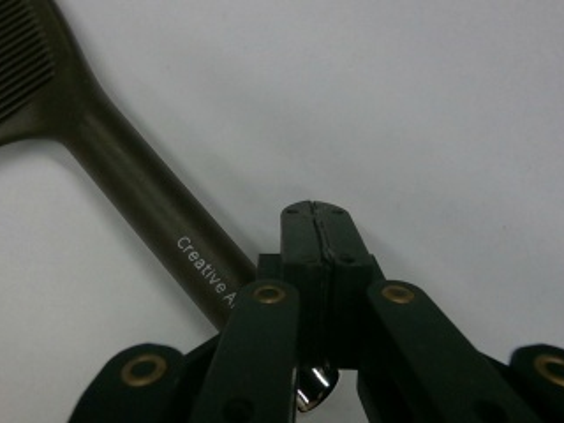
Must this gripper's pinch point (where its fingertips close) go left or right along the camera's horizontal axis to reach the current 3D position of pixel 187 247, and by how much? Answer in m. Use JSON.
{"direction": "left", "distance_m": 0.029}

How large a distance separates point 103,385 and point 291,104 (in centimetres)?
10.7

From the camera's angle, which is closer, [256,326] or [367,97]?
[256,326]

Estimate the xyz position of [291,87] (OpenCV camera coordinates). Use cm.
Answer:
(0.4, -4.5, 13.8)

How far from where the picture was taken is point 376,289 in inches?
2.87

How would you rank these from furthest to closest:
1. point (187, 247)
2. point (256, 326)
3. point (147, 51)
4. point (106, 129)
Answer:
point (147, 51)
point (106, 129)
point (187, 247)
point (256, 326)

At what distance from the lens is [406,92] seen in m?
0.145

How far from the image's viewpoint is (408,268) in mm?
127

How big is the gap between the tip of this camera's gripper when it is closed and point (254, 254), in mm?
19

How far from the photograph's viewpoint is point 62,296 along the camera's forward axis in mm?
108

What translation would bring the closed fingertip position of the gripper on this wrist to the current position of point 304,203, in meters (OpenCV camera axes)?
(-0.001, -0.009, 0.013)

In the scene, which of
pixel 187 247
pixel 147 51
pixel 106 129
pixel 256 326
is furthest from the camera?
pixel 147 51

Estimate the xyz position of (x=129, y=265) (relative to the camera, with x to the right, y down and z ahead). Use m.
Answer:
(-0.045, 0.016, 0.113)

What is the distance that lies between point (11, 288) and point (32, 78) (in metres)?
0.058

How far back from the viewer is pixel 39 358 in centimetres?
10.3

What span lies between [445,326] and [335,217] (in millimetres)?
39

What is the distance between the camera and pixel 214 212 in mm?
121

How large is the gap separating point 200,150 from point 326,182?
0.044m

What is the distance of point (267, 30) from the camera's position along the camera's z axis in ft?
0.465

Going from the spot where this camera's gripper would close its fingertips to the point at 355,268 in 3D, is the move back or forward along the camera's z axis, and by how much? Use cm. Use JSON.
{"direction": "back", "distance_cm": 3.7}

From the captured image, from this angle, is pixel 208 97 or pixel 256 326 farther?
pixel 208 97

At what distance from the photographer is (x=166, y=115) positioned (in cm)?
12.7

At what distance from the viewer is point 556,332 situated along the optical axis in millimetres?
131

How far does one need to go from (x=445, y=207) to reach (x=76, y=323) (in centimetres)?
12.3

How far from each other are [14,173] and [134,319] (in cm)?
5.7

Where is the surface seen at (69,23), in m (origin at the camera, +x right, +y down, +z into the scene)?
(-0.072, -0.064, 0.129)
